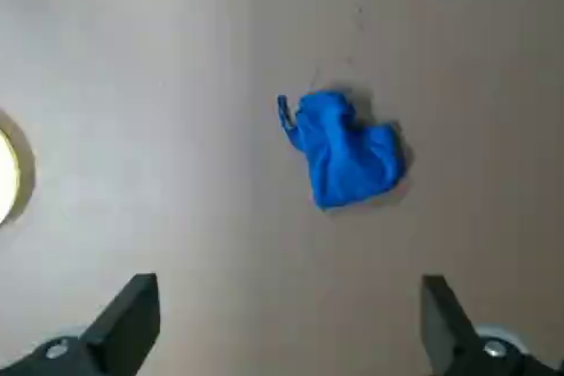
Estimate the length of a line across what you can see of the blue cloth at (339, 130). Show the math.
True size ≈ 14.0 cm
Edge pixels: (322, 91), (368, 196)
Apparent size = √((368 - 322)² + (196 - 91)²) = 115 px
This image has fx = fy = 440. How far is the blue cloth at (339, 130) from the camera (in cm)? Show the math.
Distance from the camera = focal length · true size / apparent size = 440 · 14.0 / 115 = 53.6 cm
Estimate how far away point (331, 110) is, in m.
0.521
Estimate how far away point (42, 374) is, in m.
0.088
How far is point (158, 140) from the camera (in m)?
0.577
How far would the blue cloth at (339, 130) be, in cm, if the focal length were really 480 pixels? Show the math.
Distance from the camera = focal length · true size / apparent size = 480 · 14.0 / 115 = 58.4 cm
